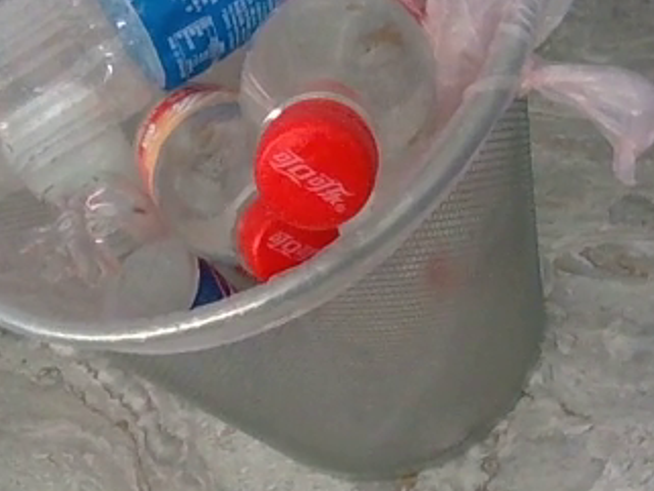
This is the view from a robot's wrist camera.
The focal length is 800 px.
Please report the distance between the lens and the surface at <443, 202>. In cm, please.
I'd say 25.0 cm.
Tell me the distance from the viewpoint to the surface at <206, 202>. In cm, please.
About 29.9 cm from the camera.
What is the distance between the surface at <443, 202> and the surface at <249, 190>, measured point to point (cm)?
~7.4 cm
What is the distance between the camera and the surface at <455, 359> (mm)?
Roughly 353 mm from the viewpoint.
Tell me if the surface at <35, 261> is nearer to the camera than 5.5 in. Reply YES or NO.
NO
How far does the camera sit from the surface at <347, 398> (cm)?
Close to 33.5 cm.
